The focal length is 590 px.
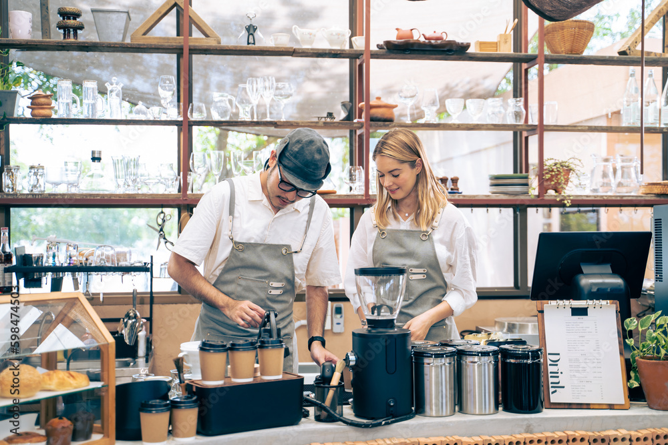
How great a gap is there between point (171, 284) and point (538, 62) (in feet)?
8.26

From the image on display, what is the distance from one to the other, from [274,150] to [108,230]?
6.10 ft

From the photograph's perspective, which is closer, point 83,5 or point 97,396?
point 97,396

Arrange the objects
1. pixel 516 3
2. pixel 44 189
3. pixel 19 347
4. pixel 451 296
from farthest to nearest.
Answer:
pixel 516 3, pixel 44 189, pixel 451 296, pixel 19 347

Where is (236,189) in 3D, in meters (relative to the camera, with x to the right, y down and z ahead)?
(-0.35, -0.12, 2.12)

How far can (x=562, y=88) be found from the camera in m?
3.85

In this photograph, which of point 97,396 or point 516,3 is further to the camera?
point 516,3

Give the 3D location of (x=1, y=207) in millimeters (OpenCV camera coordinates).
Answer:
(-1853, -85, 3262)

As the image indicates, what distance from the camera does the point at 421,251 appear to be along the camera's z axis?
2.23 m

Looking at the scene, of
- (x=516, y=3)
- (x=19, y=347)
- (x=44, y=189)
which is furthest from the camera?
(x=516, y=3)

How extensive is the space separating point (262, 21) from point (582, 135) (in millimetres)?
2187

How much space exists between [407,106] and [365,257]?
4.77 ft

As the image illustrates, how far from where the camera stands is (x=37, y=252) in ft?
10.7

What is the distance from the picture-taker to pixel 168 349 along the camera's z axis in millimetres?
3250

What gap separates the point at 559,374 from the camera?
1.69m

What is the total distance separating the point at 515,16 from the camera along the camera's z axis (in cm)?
378

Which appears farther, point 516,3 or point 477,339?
point 516,3

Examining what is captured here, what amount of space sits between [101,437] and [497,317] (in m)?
2.71

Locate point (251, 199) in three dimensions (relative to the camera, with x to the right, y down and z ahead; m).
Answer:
(-0.30, -0.08, 2.12)

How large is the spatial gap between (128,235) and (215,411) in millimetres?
2247

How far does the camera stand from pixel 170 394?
166 cm

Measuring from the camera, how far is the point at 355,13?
364 cm

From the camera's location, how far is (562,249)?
6.31 ft
